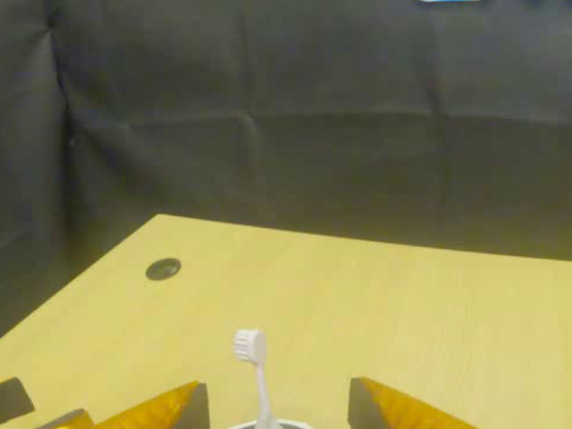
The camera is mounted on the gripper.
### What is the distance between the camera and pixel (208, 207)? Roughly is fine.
70 cm

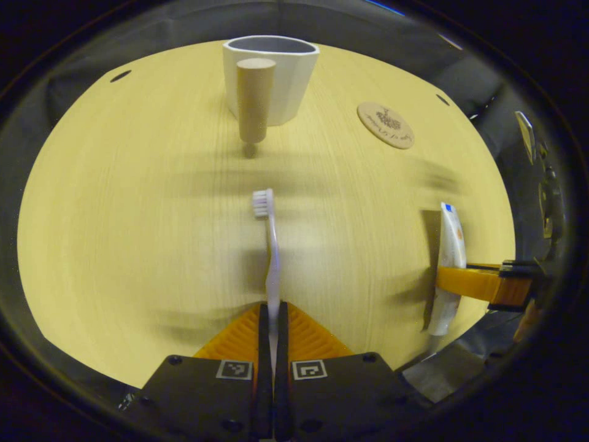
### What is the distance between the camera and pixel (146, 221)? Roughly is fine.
14 cm

